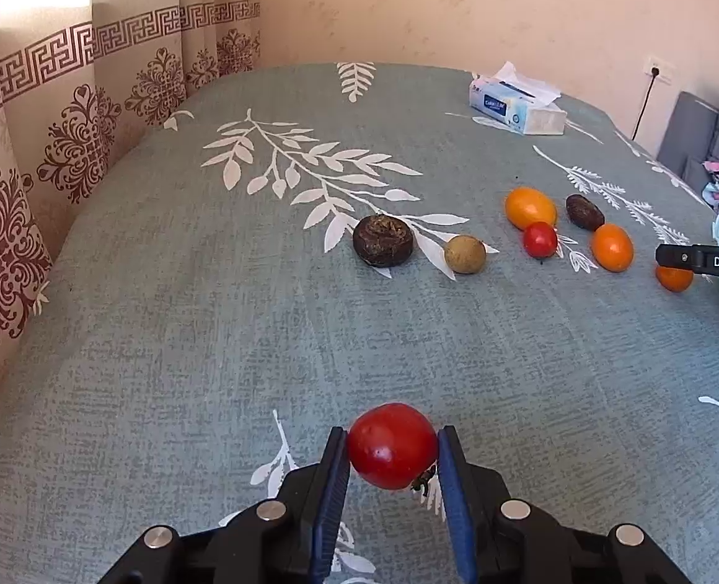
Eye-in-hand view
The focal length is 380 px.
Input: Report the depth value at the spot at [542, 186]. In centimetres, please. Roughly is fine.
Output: approximately 36 centimetres
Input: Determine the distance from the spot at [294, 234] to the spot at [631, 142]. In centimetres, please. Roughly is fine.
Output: approximately 67 centimetres
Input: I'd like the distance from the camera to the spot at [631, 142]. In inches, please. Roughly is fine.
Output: approximately 22 inches
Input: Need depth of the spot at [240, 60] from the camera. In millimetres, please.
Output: approximately 758 millimetres
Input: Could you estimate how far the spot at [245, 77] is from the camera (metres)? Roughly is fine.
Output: approximately 0.56 metres
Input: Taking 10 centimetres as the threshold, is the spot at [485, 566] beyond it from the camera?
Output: no
